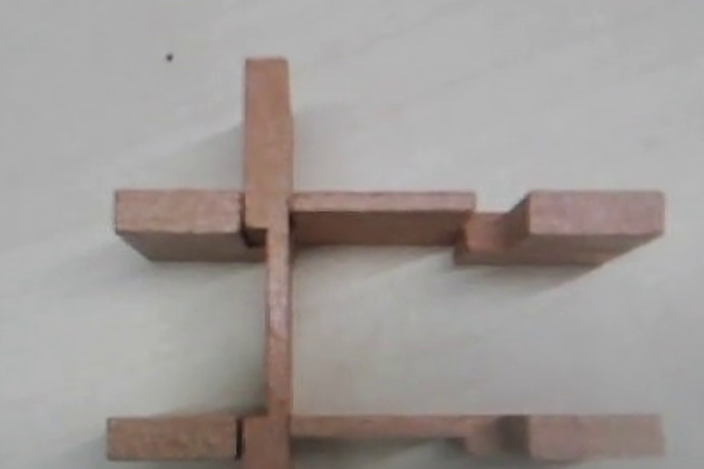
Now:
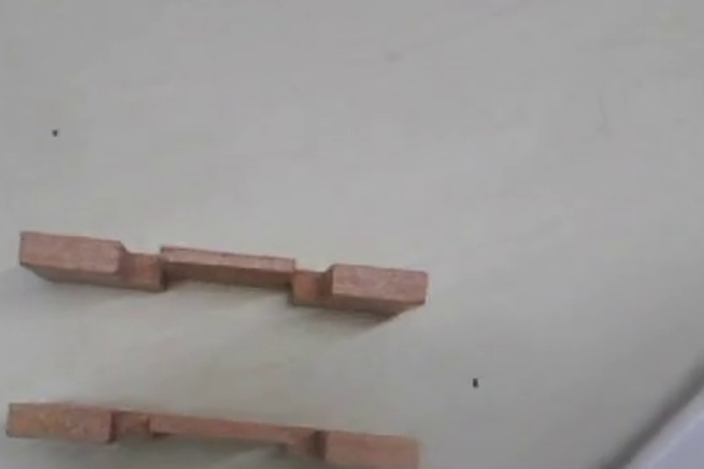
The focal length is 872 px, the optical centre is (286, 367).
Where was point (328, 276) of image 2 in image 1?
[518, 213]
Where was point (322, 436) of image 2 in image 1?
[518, 422]
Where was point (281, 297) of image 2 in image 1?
[446, 255]
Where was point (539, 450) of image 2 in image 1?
out of view
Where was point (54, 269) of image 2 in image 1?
[158, 234]
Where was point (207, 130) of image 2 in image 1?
[339, 46]
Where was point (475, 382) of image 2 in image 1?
out of view
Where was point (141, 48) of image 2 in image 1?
out of view
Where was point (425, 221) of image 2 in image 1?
[637, 138]
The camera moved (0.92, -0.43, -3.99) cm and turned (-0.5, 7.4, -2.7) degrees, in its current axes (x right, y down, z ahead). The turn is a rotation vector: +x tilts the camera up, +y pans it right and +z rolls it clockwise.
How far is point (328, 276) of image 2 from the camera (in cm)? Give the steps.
Same point in image 1: (518, 213)
Lens distortion: small
With the camera's turn undone = (518, 213) rotated by (0.5, -7.4, 2.7) degrees = (408, 217)
Disparity in x = 408 − 328 = 80 px
Pixels from centre = 408 − 286 = 122 px
Depth = (focal length × move right − pixels from centre × move ahead) ÷ disparity = (872 × 0.92 − 122 × (-3.99)) ÷ 80 = (802.24 − (-486.78)) ÷ 80 = 1289.02 ÷ 80 = 16.1 cm
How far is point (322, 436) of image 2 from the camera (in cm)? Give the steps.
Same point in image 1: (518, 422)
Lens distortion: small
With the camera's turn undone = (518, 422) rotated by (0.5, -7.4, 2.7) degrees = (398, 421)
Disparity in x = 398 − 322 = 76 px
Pixels from centre = 398 − 286 = 112 px
Depth = (focal length × move right − pixels from centre × move ahead) ÷ disparity = (872 × 0.92 − 112 × (-3.99)) ÷ 76 = (802.24 − (-446.88)) ÷ 76 = 1249.12 ÷ 76 = 16.4 cm
